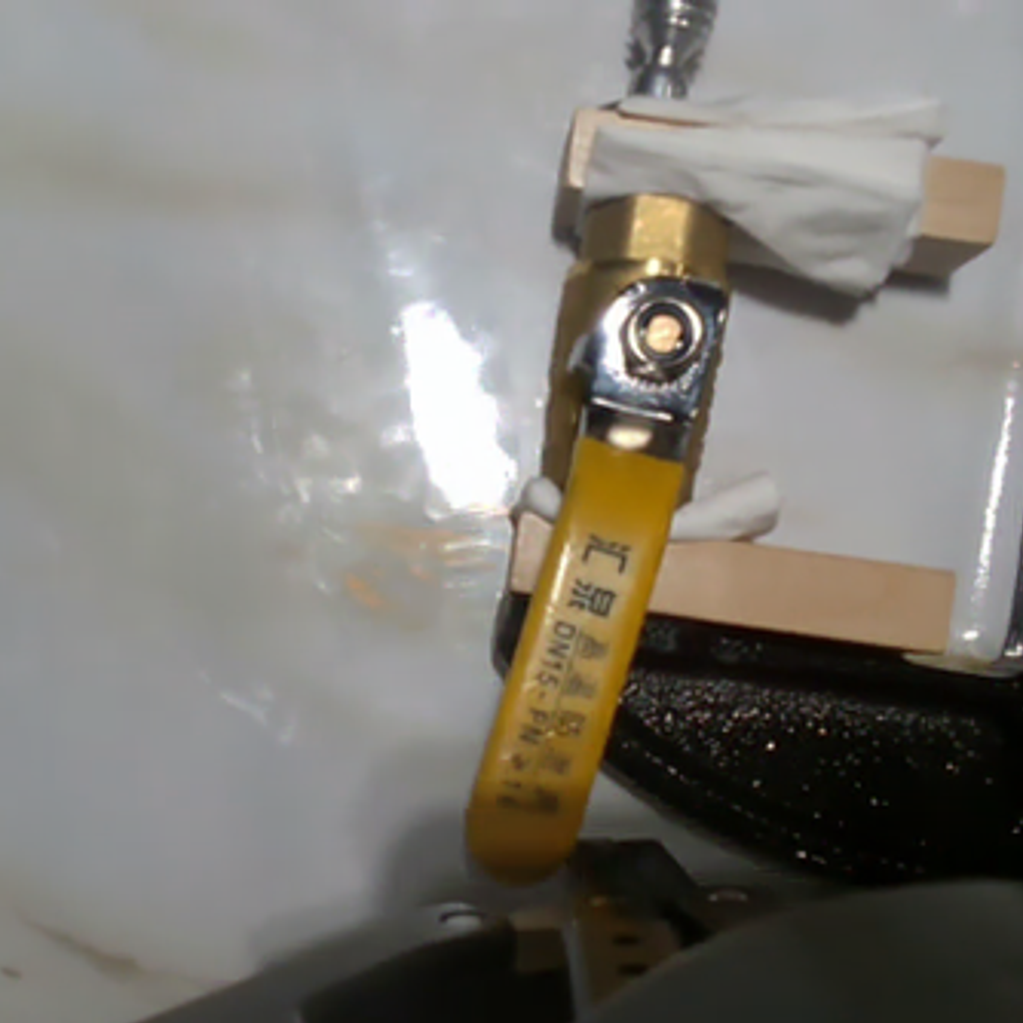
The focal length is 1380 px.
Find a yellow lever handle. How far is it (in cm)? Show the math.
Location: (623, 485)
Edges: (506, 881), (634, 452)
Size in the image = sqrt((634 - 506)^2 + (881 - 452)^2) = 448 px
Real size: about 6.8 cm
Depth = focal length * real size / size in the image = 1380 * 6.8 / 448 = 20.9 cm
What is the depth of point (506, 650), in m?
0.256
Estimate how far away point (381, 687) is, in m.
0.269
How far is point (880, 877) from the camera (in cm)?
25.2
